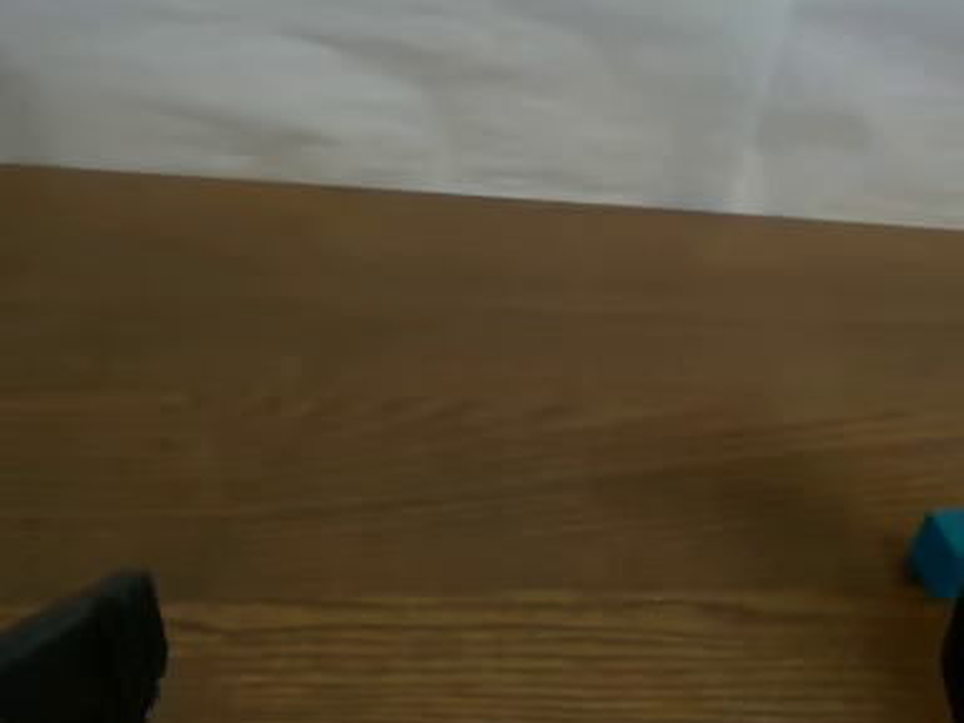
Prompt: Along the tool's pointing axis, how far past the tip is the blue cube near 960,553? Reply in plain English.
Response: Approx. 19.7 centimetres.

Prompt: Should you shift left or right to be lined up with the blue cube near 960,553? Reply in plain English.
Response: Easy: right.

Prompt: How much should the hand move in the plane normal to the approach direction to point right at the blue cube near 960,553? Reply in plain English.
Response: You'd move 15.9 centimetres right and 15.8 centimetres down.

